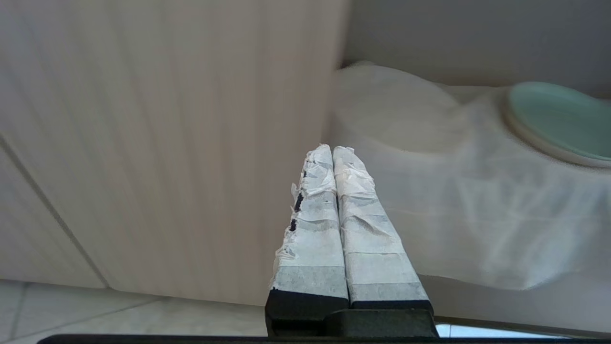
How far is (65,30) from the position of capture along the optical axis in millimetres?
290

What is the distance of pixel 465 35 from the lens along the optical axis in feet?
2.015

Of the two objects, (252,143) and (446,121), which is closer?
(252,143)

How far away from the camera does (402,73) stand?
1.954 ft

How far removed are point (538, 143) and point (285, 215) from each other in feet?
1.269

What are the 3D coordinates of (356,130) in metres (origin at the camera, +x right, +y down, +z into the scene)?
(0.069, -0.064, 0.444)

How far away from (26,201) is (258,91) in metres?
0.422

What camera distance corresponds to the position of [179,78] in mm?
314

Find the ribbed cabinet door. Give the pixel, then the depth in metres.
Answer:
(167, 144), 0.373 metres

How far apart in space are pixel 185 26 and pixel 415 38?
49.6cm

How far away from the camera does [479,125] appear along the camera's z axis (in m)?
0.503

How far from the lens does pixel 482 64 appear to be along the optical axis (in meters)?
0.649

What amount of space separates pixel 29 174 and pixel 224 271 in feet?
1.068

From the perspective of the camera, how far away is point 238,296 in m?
0.637

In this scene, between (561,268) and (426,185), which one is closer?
(426,185)

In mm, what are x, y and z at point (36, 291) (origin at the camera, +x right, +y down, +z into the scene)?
(-605, 259, 687)

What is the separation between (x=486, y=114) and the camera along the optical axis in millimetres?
522

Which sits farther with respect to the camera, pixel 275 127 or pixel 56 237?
pixel 56 237
